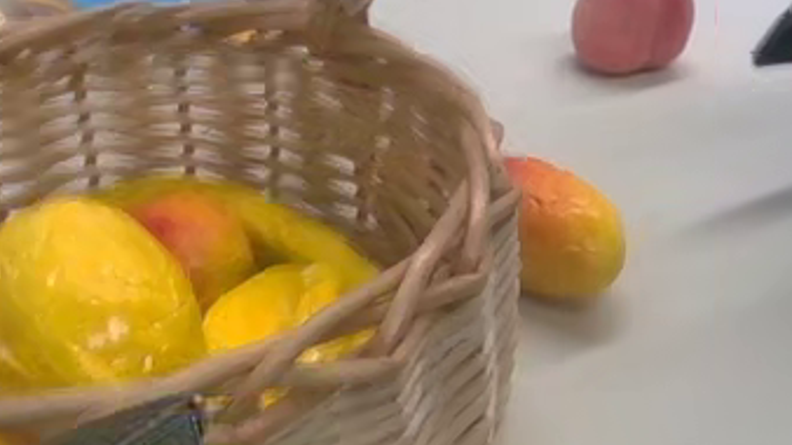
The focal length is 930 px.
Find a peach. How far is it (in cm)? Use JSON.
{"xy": [636, 8], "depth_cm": 46.9}
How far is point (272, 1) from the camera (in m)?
0.289
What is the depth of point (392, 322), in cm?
17.7
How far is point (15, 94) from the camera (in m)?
0.293
